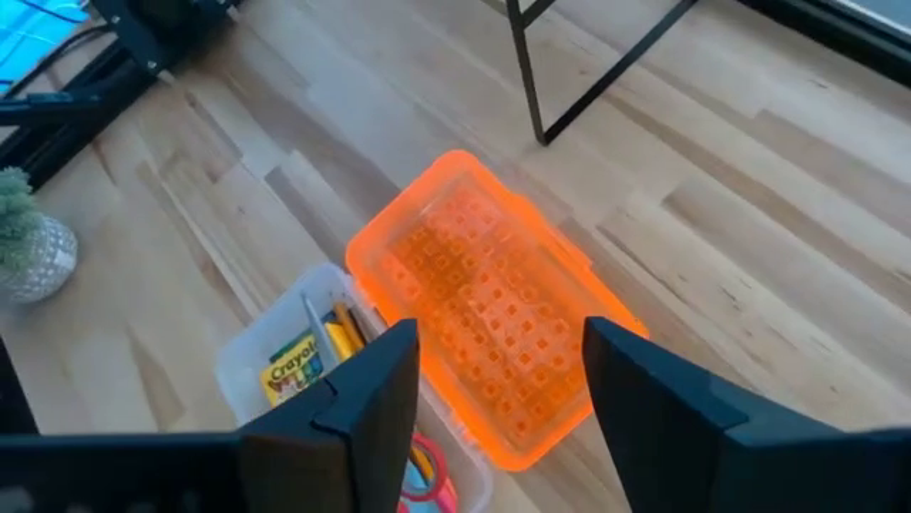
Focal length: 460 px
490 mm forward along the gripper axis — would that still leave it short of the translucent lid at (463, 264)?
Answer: No
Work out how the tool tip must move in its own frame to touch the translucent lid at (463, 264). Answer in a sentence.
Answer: In the end effector's own frame, reaching the translucent lid at (463, 264) takes a move of 0.013 m to the left, 0.079 m down and 0.251 m forward.
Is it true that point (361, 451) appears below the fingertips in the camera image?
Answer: Yes.
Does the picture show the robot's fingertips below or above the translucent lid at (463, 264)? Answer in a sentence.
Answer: The robot's fingertips appear below the translucent lid at (463, 264) in the picture.
